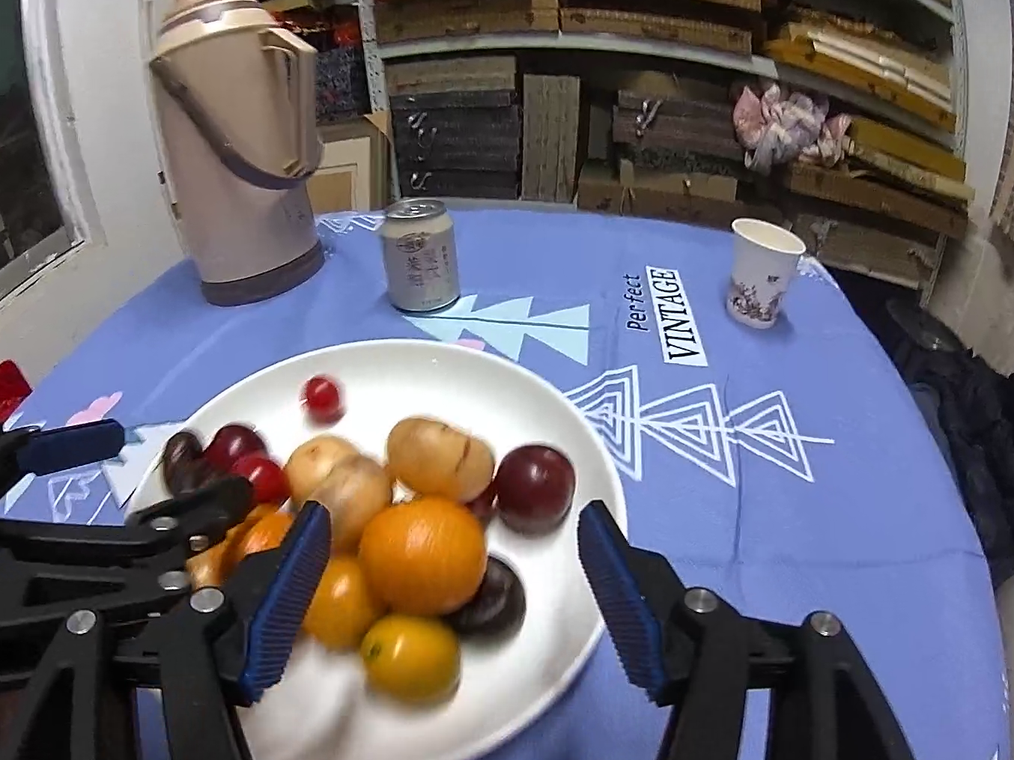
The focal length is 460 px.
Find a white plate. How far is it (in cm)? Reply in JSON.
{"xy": [558, 426], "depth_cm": 24.5}
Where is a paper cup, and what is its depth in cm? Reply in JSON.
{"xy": [761, 270], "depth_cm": 31.7}
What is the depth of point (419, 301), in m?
0.397
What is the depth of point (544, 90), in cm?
107.7
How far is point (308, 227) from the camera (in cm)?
48.6
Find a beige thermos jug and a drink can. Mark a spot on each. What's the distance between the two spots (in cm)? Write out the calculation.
Beige thermos jug: at (243, 149), depth ~ 37.2 cm
Drink can: at (421, 255), depth ~ 36.9 cm
Offset in the image plane ~ 21.9 cm
Depth offset = 37.2 - 36.9 = 0.3 cm
Straight-line distance = sqrt(offset in the image plane**2 + depth offset**2) = sqrt(21.9**2 + 0.3**2) = 21.9 cm
